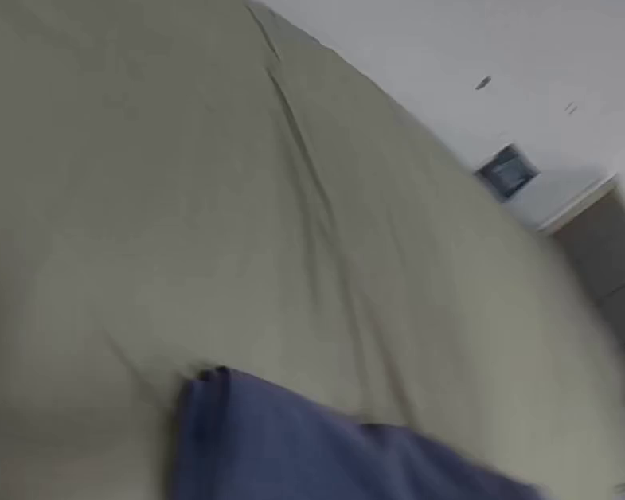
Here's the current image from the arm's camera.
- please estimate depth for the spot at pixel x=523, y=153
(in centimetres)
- 126.9 cm
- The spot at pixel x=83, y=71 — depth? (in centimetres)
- 28.3 cm
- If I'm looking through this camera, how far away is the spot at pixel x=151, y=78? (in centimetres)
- 33.6 cm
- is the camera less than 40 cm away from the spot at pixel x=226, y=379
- Yes
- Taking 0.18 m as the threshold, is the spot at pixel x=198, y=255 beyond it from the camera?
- Yes
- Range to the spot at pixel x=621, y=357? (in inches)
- 40.4 in
